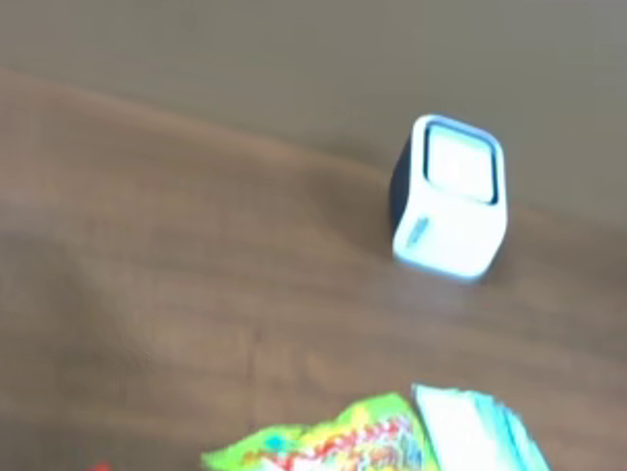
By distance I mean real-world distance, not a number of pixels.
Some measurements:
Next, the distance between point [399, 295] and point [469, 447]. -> 16.9 cm
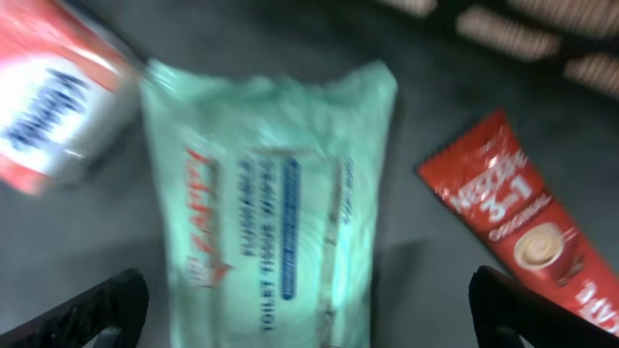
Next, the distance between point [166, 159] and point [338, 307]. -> 7.6 cm
